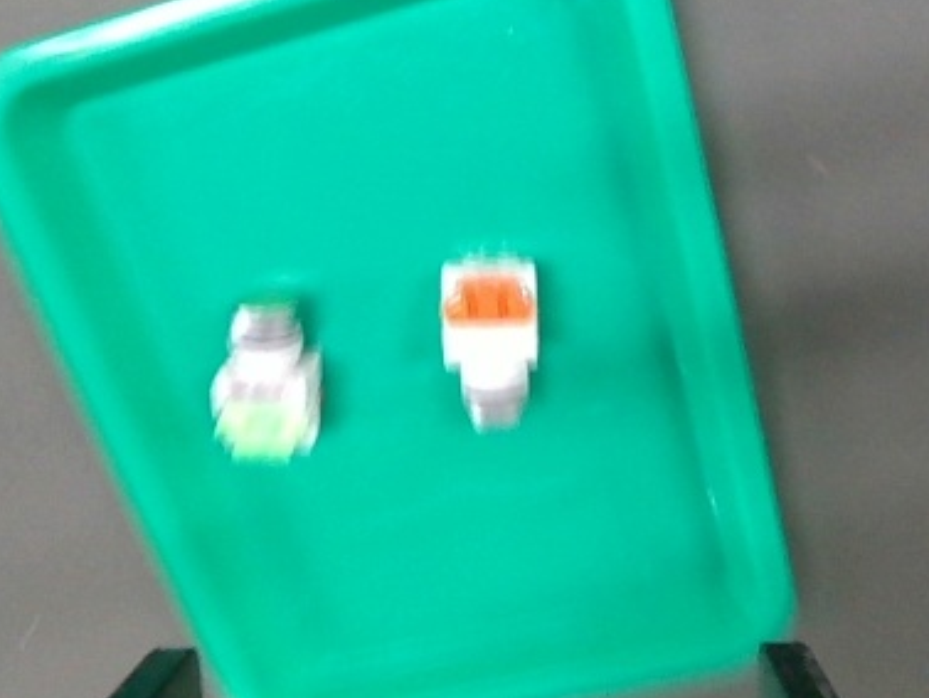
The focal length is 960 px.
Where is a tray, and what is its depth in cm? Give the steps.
Position in the image: (390, 65)
Opposite edges: (100, 441), (726, 253)
Apparent span = sqrt((726 - 100)^2 + (441 - 253)^2) = 654 px
Physical span: about 26.5 cm
Depth = focal length * physical span / apparent span = 960 * 26.5 / 654 = 38.9 cm
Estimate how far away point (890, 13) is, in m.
0.357
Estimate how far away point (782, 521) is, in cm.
43.5
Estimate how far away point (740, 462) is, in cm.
39.7
